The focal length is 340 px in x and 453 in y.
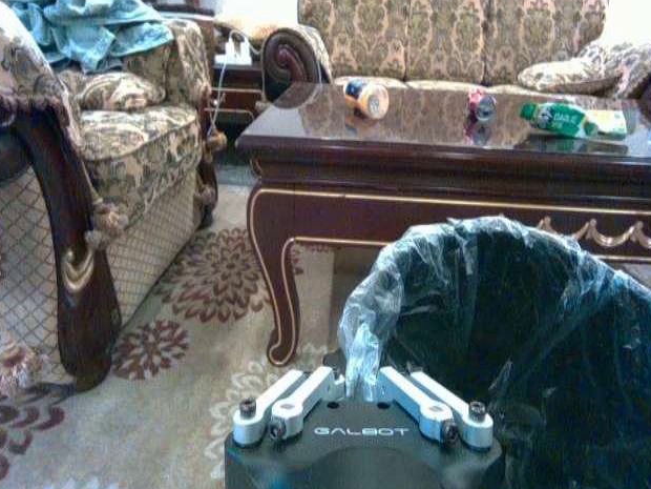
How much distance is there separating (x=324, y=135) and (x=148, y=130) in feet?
1.973

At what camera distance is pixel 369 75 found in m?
2.302

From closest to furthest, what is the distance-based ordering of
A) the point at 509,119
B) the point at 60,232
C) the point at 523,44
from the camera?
1. the point at 60,232
2. the point at 509,119
3. the point at 523,44

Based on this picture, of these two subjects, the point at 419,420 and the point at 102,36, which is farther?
the point at 102,36

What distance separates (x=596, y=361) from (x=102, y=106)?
4.477 ft

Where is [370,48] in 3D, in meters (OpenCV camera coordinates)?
(0.303, -0.991, 2.301)

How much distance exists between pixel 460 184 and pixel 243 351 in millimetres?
712

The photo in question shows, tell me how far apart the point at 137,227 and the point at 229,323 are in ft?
1.179

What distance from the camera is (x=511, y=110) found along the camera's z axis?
3.373ft

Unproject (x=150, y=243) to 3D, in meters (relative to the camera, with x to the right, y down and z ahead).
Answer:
(-0.579, -0.003, 1.139)

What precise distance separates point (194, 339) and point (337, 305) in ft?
1.567

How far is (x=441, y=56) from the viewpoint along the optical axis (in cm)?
228.8

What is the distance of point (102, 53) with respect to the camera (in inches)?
46.63

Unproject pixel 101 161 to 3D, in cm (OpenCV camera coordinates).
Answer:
(-57.4, -16.0, 88.4)

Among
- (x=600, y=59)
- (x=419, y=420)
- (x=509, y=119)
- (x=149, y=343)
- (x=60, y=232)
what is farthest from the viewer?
(x=600, y=59)

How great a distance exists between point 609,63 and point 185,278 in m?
2.400

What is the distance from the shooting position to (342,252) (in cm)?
149.4

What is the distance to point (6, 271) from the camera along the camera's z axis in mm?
766

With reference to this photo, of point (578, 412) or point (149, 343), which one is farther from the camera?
point (149, 343)

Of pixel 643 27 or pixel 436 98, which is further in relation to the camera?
pixel 643 27

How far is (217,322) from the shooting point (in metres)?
1.143

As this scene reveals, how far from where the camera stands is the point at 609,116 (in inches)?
31.65

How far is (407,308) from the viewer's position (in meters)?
0.230
